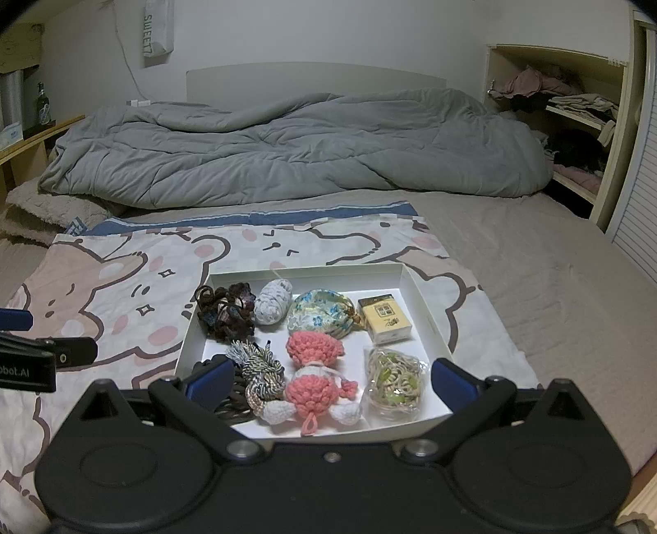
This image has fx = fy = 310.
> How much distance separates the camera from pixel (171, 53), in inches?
34.5in
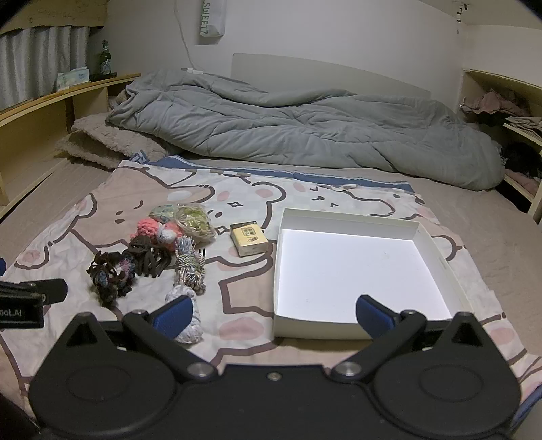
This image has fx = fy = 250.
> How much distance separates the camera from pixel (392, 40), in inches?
38.9in
